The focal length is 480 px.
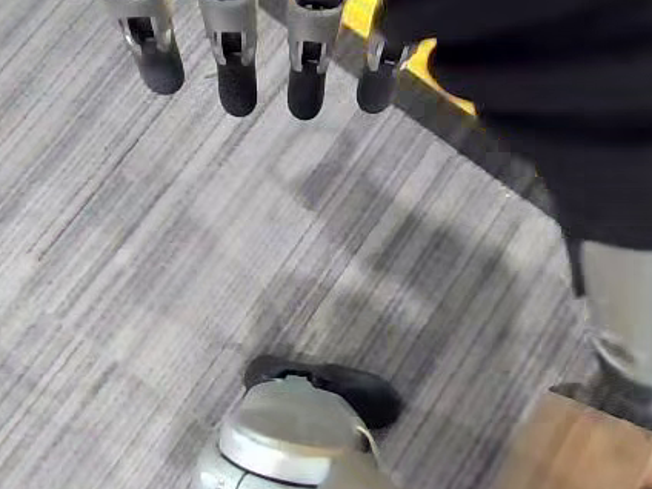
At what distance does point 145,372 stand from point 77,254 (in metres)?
0.168

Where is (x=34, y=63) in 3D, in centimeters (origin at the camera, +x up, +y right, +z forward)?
(22.9, -36.9, 58.3)

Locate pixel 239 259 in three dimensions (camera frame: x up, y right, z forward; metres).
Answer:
(-0.018, -0.109, 0.590)

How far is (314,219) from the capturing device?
1.963 ft

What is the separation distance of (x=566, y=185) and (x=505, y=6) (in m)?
0.037

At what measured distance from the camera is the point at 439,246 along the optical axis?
0.606 meters

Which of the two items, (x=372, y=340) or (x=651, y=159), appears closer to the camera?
(x=651, y=159)

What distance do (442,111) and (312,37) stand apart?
1.642 feet

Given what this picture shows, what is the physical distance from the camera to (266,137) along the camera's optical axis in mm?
599

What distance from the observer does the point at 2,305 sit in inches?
22.30

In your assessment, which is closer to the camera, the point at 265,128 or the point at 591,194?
the point at 591,194

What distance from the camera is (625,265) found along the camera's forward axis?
133 millimetres

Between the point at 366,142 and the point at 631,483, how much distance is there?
17.26 inches

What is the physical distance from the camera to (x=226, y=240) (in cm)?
59.0

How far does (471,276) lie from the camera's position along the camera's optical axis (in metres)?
0.607

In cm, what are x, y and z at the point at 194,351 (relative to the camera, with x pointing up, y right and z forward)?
(-13.1, -16.1, 58.0)

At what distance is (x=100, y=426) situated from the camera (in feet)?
1.862

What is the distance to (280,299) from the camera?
1.939 feet

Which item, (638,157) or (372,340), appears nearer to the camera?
(638,157)

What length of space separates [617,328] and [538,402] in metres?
0.495

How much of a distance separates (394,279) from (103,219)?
368mm
